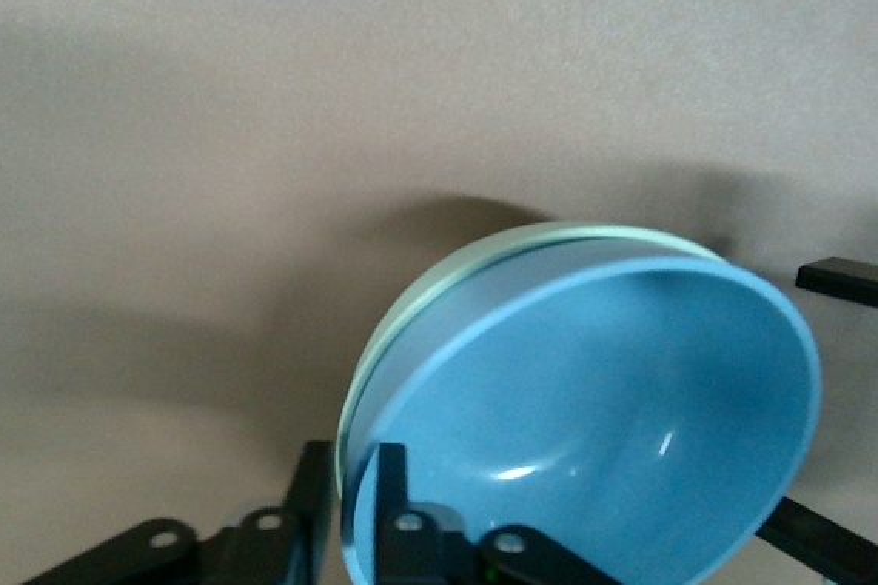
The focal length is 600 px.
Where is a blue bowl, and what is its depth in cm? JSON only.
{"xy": [610, 394], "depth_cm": 19.6}
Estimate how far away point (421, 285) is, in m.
0.157
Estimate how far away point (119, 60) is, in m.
0.173
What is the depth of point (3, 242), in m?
0.187
